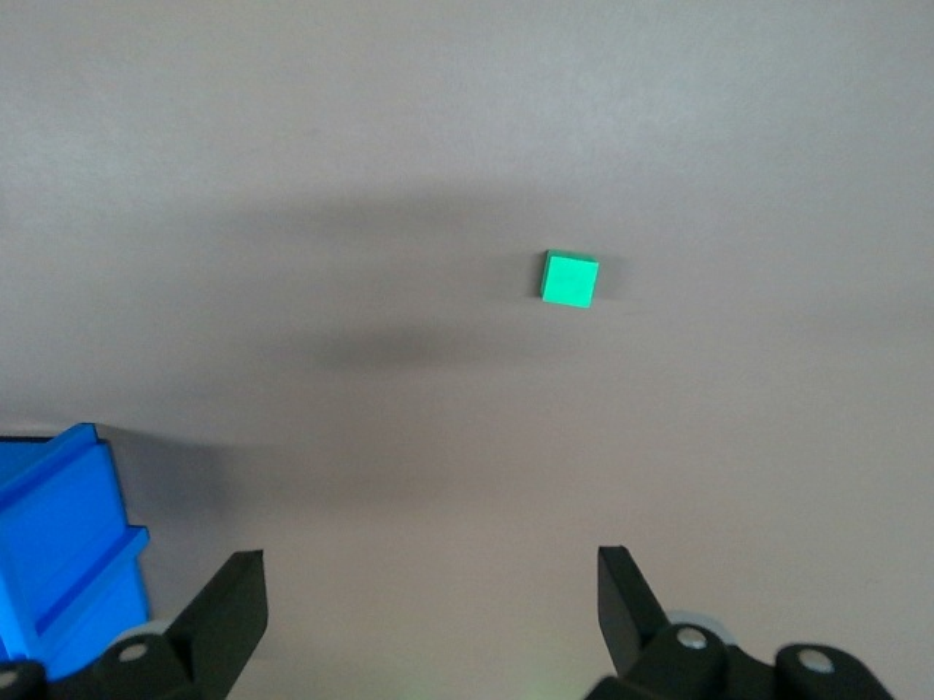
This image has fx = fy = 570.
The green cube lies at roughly 0.429m from the camera.
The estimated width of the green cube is 0.040m.
